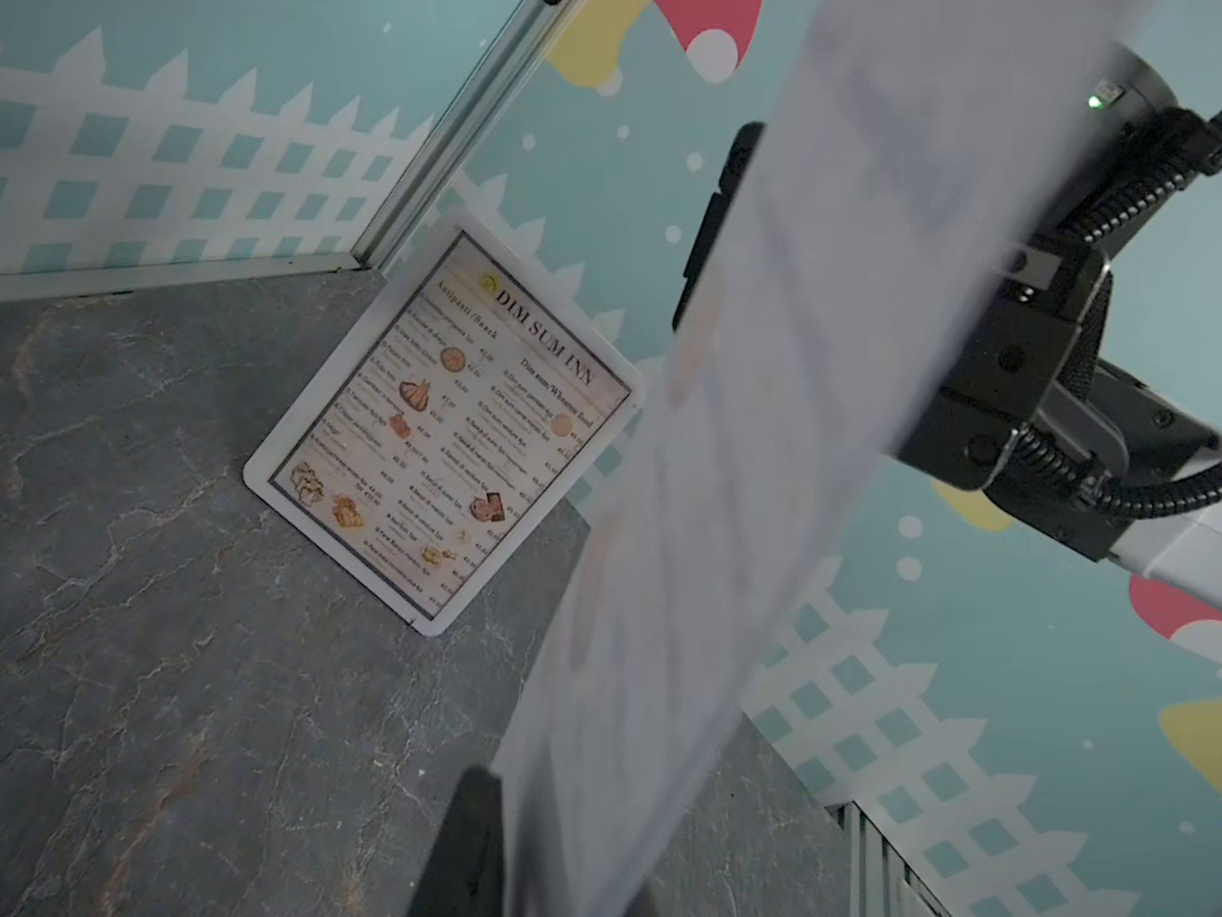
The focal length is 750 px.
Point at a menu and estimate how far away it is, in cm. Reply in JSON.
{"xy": [479, 393], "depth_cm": 47.0}
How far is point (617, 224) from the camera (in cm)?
73.7
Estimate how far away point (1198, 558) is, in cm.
27.5
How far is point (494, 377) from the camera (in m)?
0.467
